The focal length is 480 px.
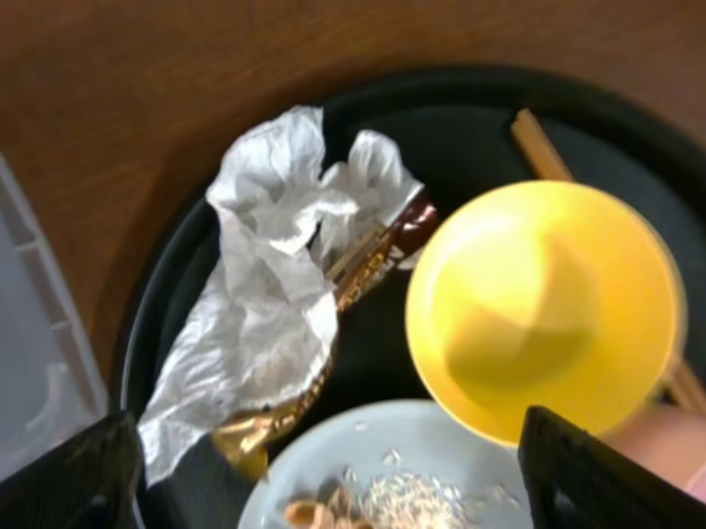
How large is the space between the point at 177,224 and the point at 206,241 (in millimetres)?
20

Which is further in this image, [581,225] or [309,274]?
[581,225]

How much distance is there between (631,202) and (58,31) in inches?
12.89

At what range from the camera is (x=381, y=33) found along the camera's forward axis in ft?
0.853

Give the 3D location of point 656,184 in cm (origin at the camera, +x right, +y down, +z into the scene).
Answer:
(16.2, -4.3, 25.9)

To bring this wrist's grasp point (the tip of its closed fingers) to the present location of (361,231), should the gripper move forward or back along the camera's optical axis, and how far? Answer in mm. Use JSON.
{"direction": "forward", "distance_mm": 130}

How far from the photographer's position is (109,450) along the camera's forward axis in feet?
0.272

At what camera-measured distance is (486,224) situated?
0.243 metres

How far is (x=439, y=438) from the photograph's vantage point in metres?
0.258

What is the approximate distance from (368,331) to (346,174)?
0.085 metres

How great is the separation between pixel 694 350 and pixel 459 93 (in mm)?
187

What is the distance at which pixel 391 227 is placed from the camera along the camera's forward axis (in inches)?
8.67

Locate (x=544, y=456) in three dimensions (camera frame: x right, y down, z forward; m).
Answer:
(0.035, 0.035, 0.088)

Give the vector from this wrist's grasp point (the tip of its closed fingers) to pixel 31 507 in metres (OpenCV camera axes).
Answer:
(-0.039, -0.001, -0.033)

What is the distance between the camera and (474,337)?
0.258 metres

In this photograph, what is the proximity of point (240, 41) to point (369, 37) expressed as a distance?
71mm

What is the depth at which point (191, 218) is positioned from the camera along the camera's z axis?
0.240 m

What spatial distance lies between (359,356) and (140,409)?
0.121 metres

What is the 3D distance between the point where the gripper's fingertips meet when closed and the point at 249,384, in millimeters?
141

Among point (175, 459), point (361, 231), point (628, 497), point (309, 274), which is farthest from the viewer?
point (175, 459)

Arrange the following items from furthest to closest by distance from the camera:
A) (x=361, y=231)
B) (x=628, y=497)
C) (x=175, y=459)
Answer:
(x=175, y=459) → (x=361, y=231) → (x=628, y=497)

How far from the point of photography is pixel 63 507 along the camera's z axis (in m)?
0.069

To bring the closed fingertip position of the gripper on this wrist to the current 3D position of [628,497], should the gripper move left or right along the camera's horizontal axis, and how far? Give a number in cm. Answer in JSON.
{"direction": "right", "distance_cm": 4.2}

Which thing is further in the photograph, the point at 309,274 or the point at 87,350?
the point at 87,350

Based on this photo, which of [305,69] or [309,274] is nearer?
[309,274]

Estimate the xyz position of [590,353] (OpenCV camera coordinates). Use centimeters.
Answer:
(12.3, 4.6, 25.1)

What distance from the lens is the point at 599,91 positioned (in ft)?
0.810
